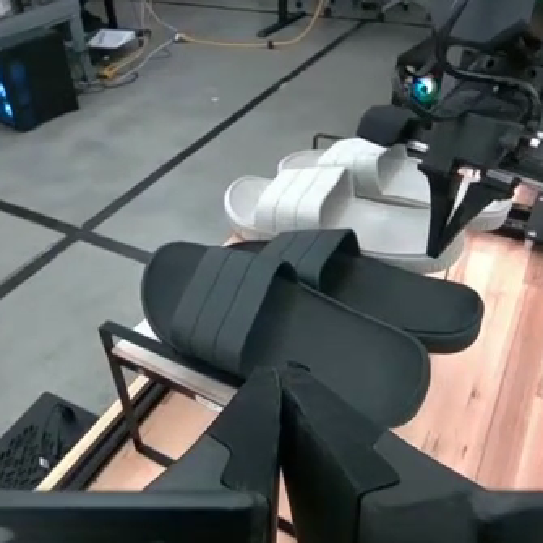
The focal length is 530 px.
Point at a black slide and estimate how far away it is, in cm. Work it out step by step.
Location: (232, 310)
Opposite edges: (144, 270), (425, 390)
Size in the image = √((425 - 144)² + (390 - 270)²) = 306 px
Physical size ≈ 23.7 cm
Distance from the camera = focal length × physical size / size in the image = 530 × 23.7 / 306 = 41.0 cm
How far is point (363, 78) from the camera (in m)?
3.668
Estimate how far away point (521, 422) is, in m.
0.547
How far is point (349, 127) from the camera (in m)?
3.085
